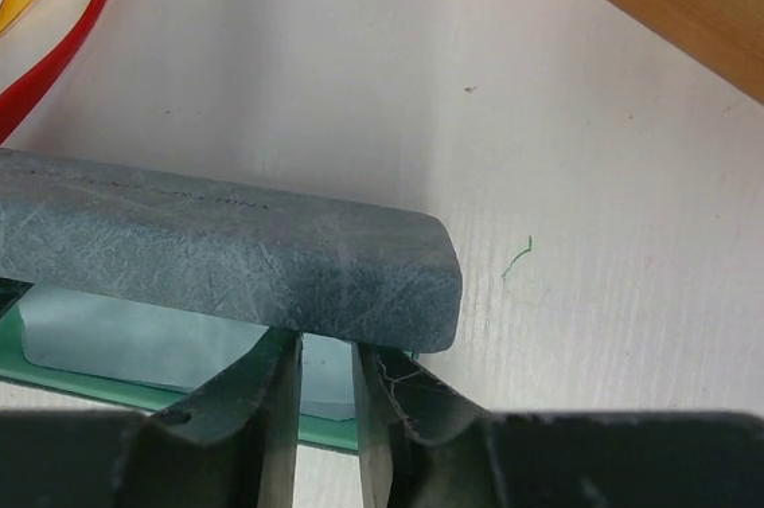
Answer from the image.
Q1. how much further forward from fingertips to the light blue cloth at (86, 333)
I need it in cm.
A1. The light blue cloth at (86, 333) is 2.2 cm ahead.

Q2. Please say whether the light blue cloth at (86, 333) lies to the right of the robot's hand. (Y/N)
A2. N

